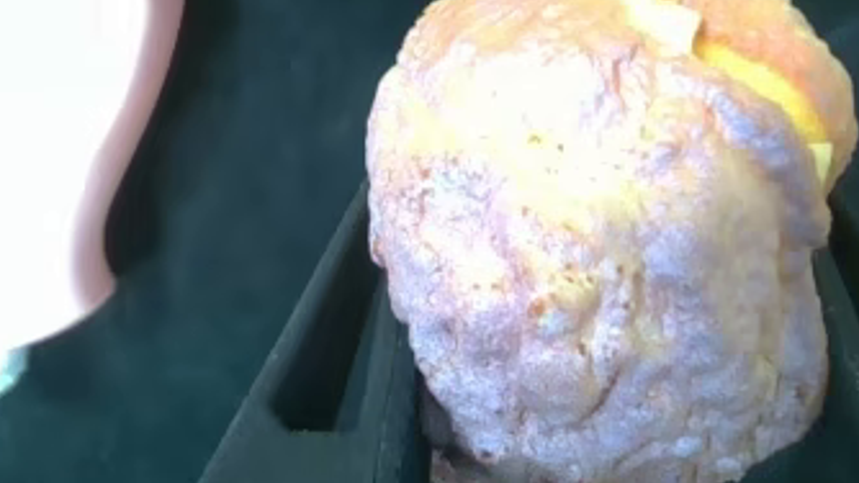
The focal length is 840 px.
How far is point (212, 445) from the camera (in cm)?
20.6
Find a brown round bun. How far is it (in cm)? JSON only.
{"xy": [615, 124], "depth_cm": 8.0}
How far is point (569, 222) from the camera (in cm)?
7.9
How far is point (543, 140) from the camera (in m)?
0.081
